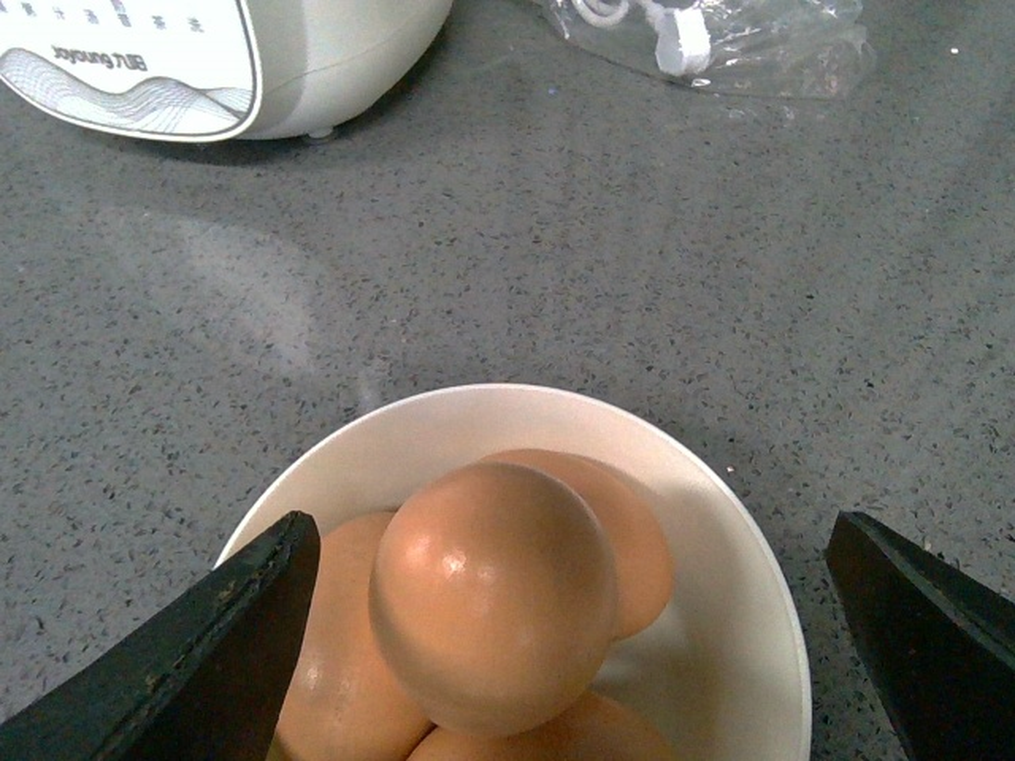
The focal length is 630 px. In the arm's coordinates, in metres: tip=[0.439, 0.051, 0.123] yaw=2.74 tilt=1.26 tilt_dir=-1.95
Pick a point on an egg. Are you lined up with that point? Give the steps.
Egg: at (490, 587)
Where the gripper would land if lowered straight down: (558, 529)
Gap right in the picture ≈ -0.010 m
Gap up in the picture ≈ -0.012 m
Picture right, in the arm's axes = (cos(yaw), sin(yaw)) = (cos(2.74), sin(2.74)) = (-0.920, 0.391)
Picture up, in the arm's axes = (-sin(yaw), cos(yaw)) = (-0.391, -0.920)
Move = gap right · picture right + gap up · picture up = -0.010 · (-0.920, 0.391) + (-0.012) · (-0.391, -0.920) = (0.014, 0.007) m
Target = tip + move = (0.439, 0.051) + (0.014, 0.007) = (0.453, 0.058) m
Distance to move = √(0.014² + 0.007²) = 0.016 m
Lined up (within 0.02 m)? 0.016 < 0.02, so yes
